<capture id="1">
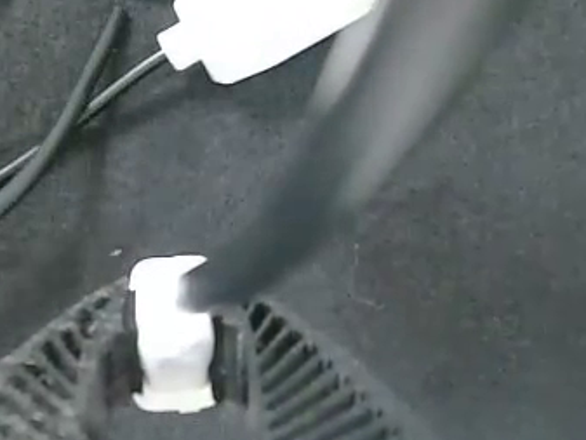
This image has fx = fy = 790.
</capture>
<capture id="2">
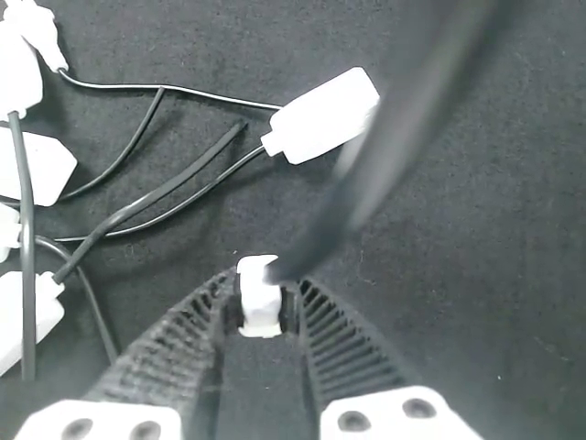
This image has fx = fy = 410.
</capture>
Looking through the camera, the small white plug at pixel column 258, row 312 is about 12 cm away.
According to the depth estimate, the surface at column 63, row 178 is 20 cm from the camera.
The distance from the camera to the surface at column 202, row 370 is 9 cm.
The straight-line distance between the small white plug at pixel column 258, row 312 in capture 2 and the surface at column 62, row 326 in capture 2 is 12 cm.
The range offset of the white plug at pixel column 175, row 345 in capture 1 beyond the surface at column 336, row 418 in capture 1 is 2 cm.
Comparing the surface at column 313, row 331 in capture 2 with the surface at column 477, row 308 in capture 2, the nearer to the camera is the surface at column 313, row 331 in capture 2.
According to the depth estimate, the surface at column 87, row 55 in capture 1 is 20 cm from the camera.
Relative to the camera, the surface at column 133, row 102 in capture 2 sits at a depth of 21 cm.
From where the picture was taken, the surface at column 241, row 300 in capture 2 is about 12 cm away.
